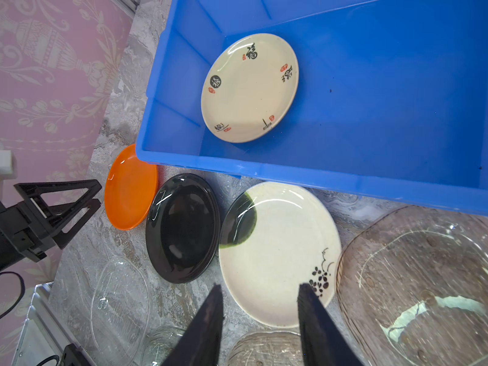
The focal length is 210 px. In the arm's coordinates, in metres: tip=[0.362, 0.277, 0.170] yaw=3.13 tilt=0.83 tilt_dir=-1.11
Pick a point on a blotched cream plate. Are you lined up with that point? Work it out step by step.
Blotched cream plate: at (275, 250)
Spot straight below the gripper: (320, 262)
Error right in the image ~ -0.054 m
Error up in the image ~ 0.010 m
Image right, in the arm's axes = (cos(yaw), sin(yaw)) = (cos(3.13), sin(3.13)) = (-1.000, 0.012)
Image up, in the arm's axes = (-sin(yaw), cos(yaw)) = (-0.012, -1.000)
Move = error right * image right + error up * image up = -0.054 * (-1.000, 0.012) + 0.010 * (-0.012, -1.000) = (0.054, -0.011) m
New position = tip + move = (0.362, 0.277) + (0.054, -0.011) = (0.416, 0.266) m
Length of the move = sqrt(0.054**2 + (-0.011)**2) = 0.055 m
Lined up (within 0.02 m)? 0.055 >= 0.02, so no
